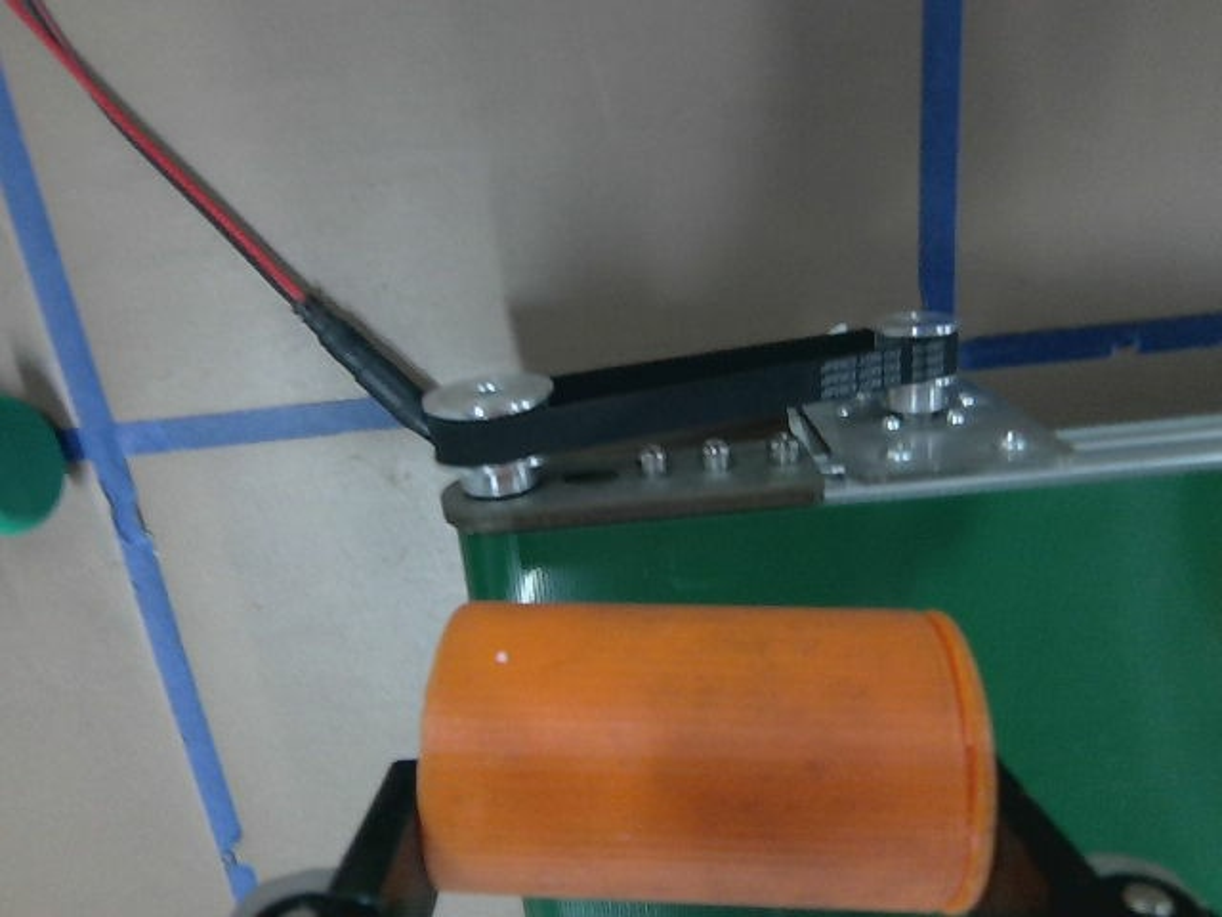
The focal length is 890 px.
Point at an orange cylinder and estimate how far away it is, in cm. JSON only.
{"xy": [625, 753], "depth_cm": 12.4}
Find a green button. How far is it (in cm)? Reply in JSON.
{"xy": [31, 459], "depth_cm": 24.0}
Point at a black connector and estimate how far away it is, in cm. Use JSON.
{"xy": [375, 373], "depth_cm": 24.3}
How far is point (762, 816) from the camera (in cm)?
12.2
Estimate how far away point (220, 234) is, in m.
0.235
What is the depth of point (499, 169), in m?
0.230
